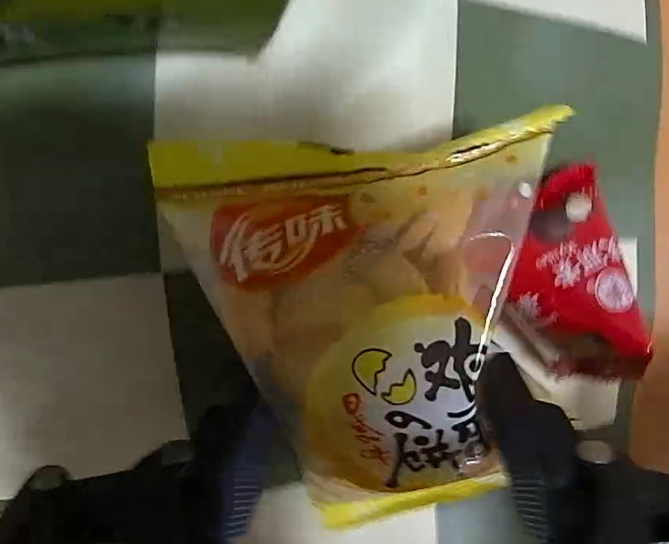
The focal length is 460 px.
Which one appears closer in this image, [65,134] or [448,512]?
[65,134]

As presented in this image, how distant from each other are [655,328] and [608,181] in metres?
0.066

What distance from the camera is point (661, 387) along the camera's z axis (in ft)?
0.514

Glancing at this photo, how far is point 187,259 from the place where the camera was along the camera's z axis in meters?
0.109

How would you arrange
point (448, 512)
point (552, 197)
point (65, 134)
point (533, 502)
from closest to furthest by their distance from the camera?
1. point (533, 502)
2. point (65, 134)
3. point (552, 197)
4. point (448, 512)

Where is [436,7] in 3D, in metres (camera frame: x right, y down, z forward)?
(0.025, -0.069, 0.105)

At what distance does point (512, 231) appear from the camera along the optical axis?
102 millimetres

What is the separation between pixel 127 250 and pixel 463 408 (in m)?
0.086

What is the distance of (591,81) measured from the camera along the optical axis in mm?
119

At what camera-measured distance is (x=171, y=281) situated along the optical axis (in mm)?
109

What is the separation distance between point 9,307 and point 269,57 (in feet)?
0.301

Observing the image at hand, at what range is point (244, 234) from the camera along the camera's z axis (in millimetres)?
98

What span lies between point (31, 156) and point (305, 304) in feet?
0.252

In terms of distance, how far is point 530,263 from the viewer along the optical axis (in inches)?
4.59

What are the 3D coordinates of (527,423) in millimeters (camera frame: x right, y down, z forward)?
(38, 31, 84)

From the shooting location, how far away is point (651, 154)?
13.0 cm

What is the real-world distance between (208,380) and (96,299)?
0.036m

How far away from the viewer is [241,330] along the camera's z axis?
101 mm

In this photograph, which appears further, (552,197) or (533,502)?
(552,197)

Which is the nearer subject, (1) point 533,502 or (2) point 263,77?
(1) point 533,502

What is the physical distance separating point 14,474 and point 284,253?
0.115 meters

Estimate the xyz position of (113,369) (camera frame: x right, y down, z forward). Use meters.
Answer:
(-0.058, 0.026, 0.109)

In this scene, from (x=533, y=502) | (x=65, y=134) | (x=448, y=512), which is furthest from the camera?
(x=448, y=512)
